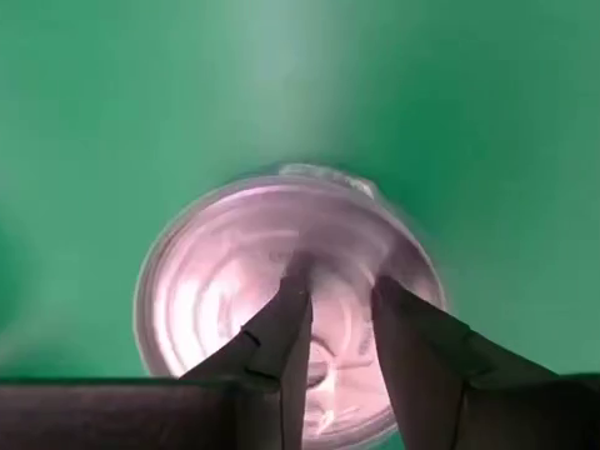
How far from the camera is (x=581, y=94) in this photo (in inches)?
4.63

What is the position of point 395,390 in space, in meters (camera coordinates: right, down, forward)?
(0.020, 0.035, 0.085)

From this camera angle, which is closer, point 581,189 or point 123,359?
point 581,189

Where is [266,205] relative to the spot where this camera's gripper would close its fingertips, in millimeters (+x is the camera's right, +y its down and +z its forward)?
(-21, -26, 19)

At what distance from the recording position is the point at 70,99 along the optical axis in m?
0.141

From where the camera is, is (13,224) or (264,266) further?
(13,224)

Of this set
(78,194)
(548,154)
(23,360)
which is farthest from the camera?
(23,360)

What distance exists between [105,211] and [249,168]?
0.059 m

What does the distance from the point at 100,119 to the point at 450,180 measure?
12.1 cm

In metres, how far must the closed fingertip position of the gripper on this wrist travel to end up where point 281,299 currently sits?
0.025

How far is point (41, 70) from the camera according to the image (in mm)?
140

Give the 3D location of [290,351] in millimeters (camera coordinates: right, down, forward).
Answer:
(-2, 21, 66)

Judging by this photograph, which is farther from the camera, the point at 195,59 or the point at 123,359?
the point at 123,359

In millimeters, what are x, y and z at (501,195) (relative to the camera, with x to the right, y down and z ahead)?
(65, -9, 130)

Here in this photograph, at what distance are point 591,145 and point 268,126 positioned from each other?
0.100 meters

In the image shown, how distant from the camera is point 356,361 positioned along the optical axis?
0.133 metres

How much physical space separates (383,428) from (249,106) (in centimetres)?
11.8

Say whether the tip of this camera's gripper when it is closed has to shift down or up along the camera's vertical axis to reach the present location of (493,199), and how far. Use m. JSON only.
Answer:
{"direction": "up", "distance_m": 0.028}

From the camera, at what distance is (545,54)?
11.6 cm

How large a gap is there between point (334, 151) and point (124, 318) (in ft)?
0.357

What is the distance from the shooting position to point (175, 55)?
0.131 meters

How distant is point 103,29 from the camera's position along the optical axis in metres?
0.133

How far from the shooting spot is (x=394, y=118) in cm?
12.7

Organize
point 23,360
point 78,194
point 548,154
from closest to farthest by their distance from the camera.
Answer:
point 548,154, point 78,194, point 23,360

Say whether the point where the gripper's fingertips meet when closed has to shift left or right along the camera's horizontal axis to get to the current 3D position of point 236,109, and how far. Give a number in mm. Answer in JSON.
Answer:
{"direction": "left", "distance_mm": 32}

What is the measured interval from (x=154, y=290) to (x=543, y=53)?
5.81 inches

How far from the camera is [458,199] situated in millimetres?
132
